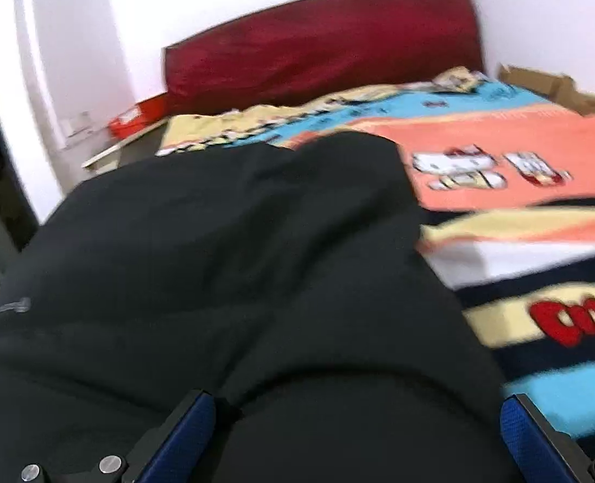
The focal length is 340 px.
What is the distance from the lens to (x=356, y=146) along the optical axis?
0.690 ft

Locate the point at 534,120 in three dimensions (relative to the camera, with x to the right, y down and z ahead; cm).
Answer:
(53.2, -31.8, 61.1)

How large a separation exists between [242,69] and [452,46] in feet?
3.015

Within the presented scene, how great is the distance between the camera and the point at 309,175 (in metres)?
0.189

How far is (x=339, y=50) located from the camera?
128.1 centimetres

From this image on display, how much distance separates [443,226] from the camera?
0.326m

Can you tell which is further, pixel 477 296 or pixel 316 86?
pixel 316 86

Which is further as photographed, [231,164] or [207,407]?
[231,164]

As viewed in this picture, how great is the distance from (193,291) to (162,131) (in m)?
1.619

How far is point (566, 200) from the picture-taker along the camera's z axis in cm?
30.4

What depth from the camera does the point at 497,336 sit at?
0.617 ft

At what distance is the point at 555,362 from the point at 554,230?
176mm

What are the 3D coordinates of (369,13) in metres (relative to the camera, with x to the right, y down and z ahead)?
(0.248, -1.011, 1.194)

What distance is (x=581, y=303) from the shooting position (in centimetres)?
18.0

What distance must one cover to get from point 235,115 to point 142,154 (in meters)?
0.470

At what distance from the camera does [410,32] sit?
3.922 feet

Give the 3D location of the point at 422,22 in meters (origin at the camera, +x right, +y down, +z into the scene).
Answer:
(0.476, -0.992, 1.168)

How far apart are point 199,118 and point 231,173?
4.716ft

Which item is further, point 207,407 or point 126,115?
point 126,115

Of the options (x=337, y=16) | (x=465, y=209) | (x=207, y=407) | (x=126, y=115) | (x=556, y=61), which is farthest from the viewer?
(x=126, y=115)

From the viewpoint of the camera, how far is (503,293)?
223 mm

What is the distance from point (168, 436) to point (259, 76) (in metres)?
1.533

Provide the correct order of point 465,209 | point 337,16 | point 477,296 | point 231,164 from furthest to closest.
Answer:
point 337,16, point 465,209, point 477,296, point 231,164
